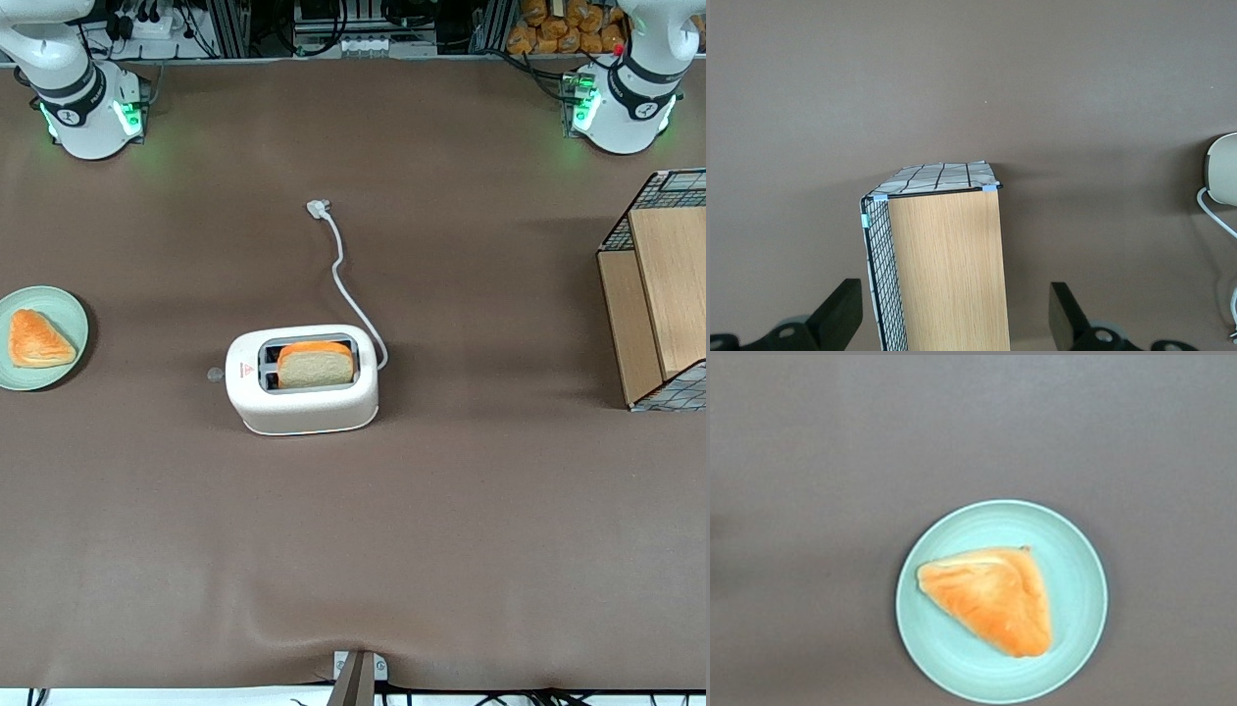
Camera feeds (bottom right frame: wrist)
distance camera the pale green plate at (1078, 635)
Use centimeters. Approx. 61.5 cm.
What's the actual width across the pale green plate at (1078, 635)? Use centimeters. Approx. 20.2 cm.
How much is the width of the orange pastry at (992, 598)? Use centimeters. Approx. 9.8 cm.
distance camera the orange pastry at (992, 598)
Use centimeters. Approx. 57.9 cm.
